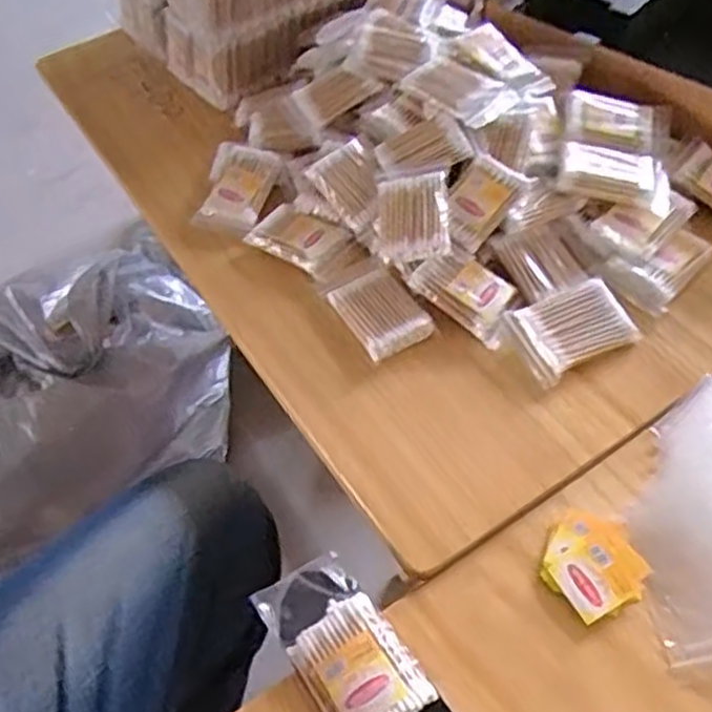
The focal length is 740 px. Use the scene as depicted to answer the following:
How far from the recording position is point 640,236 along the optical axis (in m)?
0.61

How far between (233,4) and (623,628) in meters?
0.66

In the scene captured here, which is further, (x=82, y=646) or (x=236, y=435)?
(x=236, y=435)

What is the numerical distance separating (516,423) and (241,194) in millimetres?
323

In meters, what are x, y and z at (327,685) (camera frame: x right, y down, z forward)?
(-0.017, 0.193, 0.444)

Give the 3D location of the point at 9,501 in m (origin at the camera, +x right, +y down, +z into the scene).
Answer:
(-0.434, 0.182, 0.921)

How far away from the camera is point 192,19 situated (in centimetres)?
76.0

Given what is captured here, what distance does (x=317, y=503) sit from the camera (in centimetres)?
108.3

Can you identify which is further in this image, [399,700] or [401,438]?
[401,438]

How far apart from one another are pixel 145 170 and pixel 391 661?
2.188 ft

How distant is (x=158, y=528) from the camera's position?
0.55 meters

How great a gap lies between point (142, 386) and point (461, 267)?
1.810 ft

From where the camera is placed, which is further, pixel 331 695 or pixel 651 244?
pixel 651 244

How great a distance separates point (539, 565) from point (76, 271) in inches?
32.85

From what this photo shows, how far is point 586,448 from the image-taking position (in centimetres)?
53.4

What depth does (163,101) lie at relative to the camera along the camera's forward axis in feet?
2.86

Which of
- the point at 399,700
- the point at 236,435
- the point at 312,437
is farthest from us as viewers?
the point at 236,435

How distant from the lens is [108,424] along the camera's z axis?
3.111 feet

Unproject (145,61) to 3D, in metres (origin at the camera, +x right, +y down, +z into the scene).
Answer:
(-0.249, -0.348, 0.851)

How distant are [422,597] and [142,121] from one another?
66.2cm

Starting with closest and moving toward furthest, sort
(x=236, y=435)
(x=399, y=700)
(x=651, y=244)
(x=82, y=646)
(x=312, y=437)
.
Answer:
(x=399, y=700), (x=82, y=646), (x=312, y=437), (x=651, y=244), (x=236, y=435)

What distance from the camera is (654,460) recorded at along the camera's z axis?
531 millimetres

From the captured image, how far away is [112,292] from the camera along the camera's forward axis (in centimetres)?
106.2
